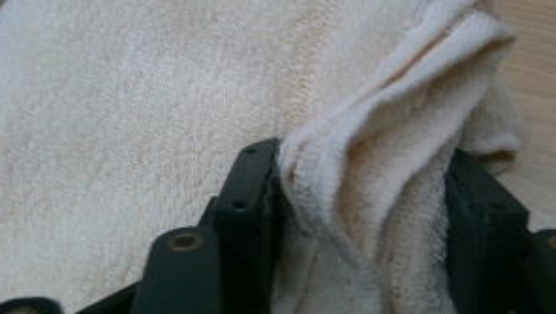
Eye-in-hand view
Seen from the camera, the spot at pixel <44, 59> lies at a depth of 101 mm.
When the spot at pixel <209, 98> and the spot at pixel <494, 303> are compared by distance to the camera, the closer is the spot at pixel <494, 303>.
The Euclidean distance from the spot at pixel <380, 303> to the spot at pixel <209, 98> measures 55 mm.
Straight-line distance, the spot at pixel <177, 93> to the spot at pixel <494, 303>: 76 mm.
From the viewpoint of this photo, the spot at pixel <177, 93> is 92 mm away.
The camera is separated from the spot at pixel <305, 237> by 85 mm.
